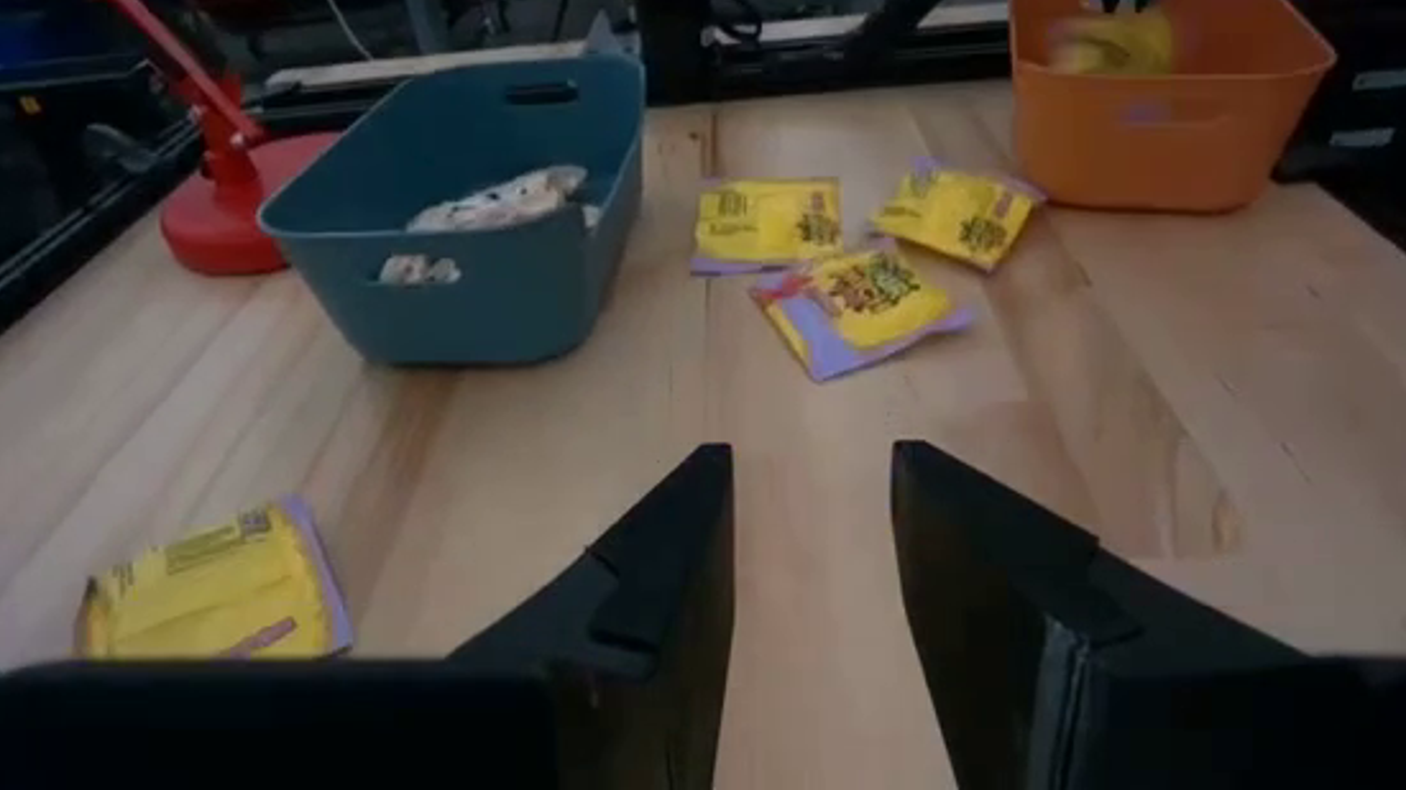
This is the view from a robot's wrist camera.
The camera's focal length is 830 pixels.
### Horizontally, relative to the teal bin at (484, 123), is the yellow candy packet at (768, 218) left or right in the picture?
Right.

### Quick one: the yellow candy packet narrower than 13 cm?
Yes.

